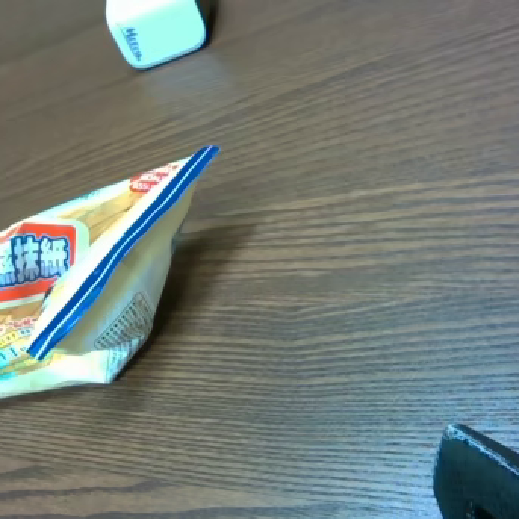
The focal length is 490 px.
Question: Quick check: fingertips to the packet @ (64, 274), along the approach axis, how far, in mm? Tell me briefly.
Answer: 151 millimeters in the pointing direction.

Question: Does the packet @ (64, 274) sit on the left-hand side of the gripper in this picture? Answer yes or no.
Answer: yes

